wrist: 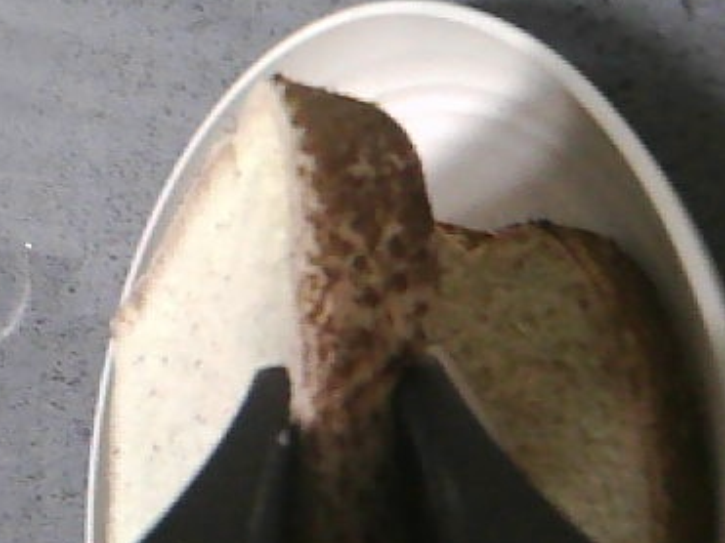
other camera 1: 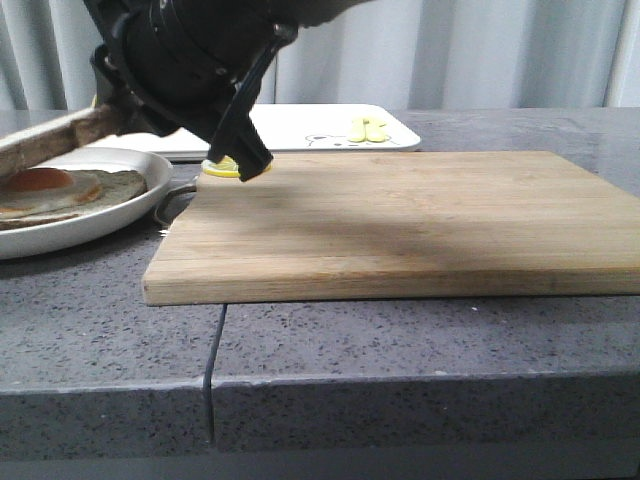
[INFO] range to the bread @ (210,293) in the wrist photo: 148 millimeters
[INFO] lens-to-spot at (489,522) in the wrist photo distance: 82 millimeters
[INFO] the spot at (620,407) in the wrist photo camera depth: 142 millimeters
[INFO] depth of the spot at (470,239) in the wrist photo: 169 millimeters
